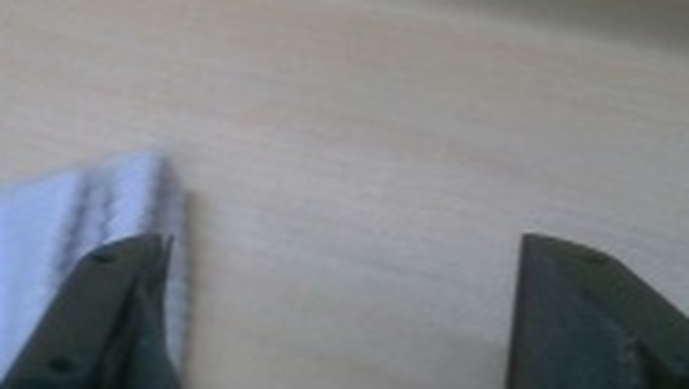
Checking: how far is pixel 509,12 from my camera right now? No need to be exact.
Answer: around 15 cm
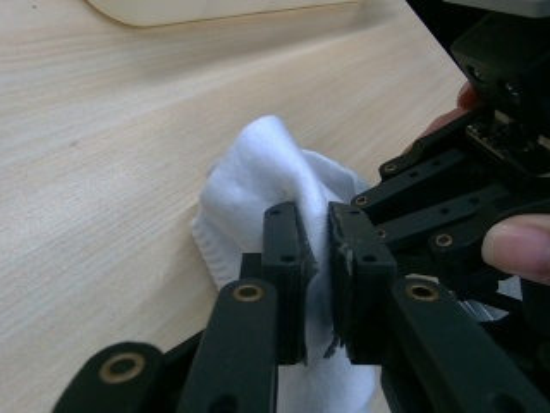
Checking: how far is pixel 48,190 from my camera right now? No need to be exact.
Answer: around 14 cm
